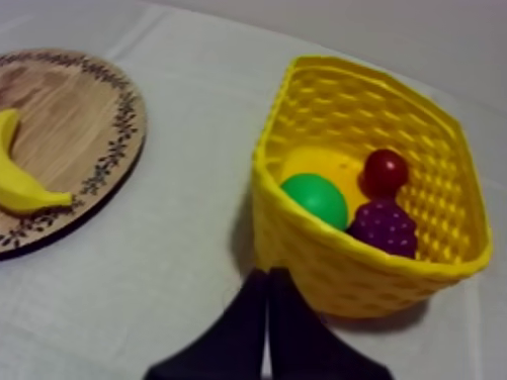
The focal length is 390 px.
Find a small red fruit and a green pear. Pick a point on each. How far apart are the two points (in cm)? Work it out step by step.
Small red fruit: at (385, 170), depth ~ 36.9 cm
Green pear: at (315, 197), depth ~ 27.8 cm
Difference across the image ~ 7.9 cm
Depth difference = 36.9 - 27.8 = 9.1 cm
Straight-line distance = sqrt(difference across the image**2 + depth difference**2) = sqrt(7.9**2 + 9.1**2) = 12.1 cm
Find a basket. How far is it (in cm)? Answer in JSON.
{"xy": [337, 264], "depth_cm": 22.6}
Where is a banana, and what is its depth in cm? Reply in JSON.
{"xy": [2, 167], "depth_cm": 25.1}
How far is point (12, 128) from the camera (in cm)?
30.4
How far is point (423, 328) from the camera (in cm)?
30.1
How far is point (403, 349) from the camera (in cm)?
28.4
